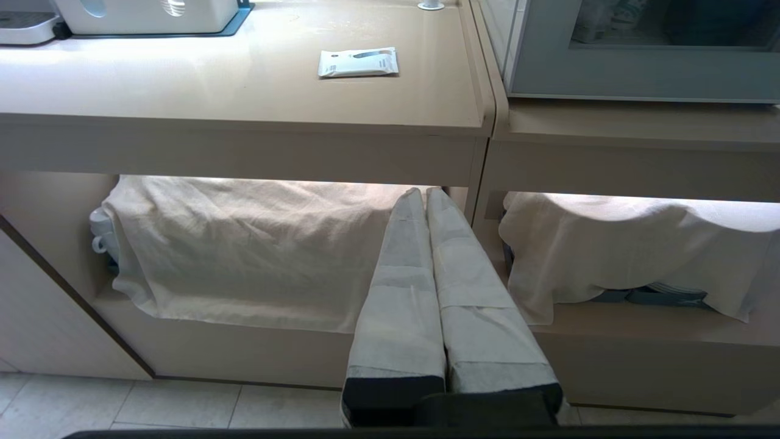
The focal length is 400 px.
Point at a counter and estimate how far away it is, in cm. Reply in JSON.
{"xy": [244, 92], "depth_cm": 56.1}
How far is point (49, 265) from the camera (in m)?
0.790
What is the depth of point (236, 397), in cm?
112.5
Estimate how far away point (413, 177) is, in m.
0.557
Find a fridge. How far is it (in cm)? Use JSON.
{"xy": [634, 74], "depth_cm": 49.4}
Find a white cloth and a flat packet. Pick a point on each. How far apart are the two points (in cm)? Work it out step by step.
White cloth: at (244, 250), depth ≈ 84.4 cm
Flat packet: at (358, 61), depth ≈ 62.2 cm
Gap in the image plane ≈ 40.7 cm
Depth gap = 84.4 − 62.2 = 22.2 cm
Total distance = √(gap in the image plane² + depth gap²) = √(40.7² + 22.2²) = 46.4 cm
